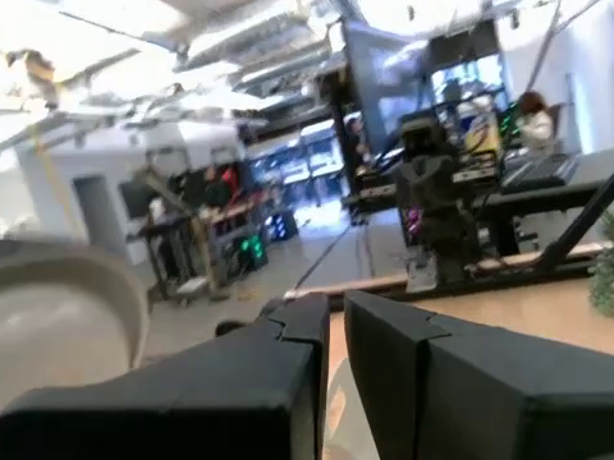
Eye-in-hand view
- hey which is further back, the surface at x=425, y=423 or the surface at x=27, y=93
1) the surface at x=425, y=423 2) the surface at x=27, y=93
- 2
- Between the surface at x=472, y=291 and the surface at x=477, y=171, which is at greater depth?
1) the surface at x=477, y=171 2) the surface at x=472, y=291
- 2
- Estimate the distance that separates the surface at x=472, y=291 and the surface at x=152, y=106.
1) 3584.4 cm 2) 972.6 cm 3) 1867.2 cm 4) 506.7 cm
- 4
